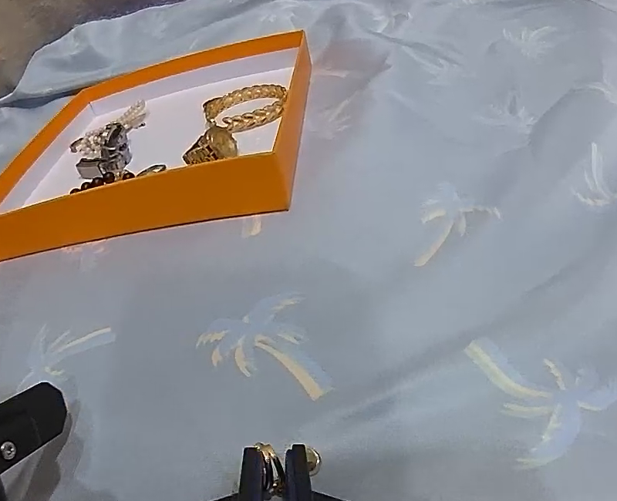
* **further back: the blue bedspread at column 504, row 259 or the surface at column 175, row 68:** the surface at column 175, row 68
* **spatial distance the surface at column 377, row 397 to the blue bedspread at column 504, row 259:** 8cm
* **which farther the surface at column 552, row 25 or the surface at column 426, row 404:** the surface at column 552, row 25
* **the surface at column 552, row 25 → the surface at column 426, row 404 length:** 34cm
